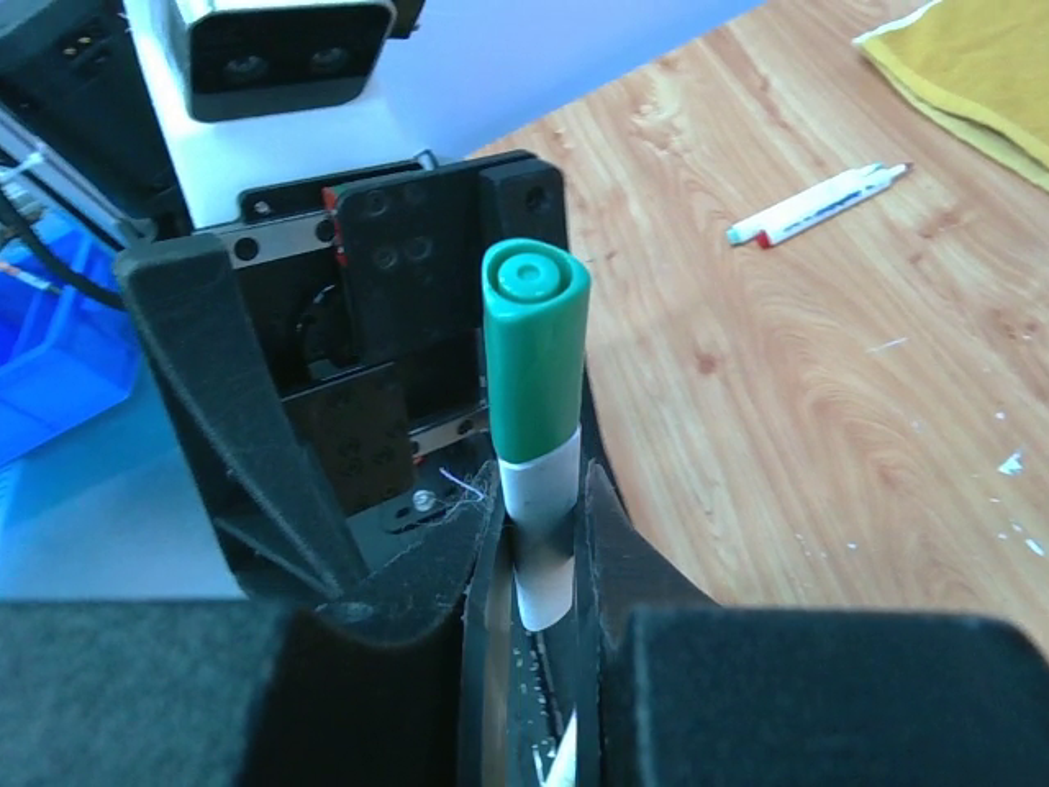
1. Estimate depth: the white pen at (807, 213).
0.468 metres.
2. What's the grasp width for the green cap?
0.011 metres.
3. the depth at the green cap?
0.073 metres.
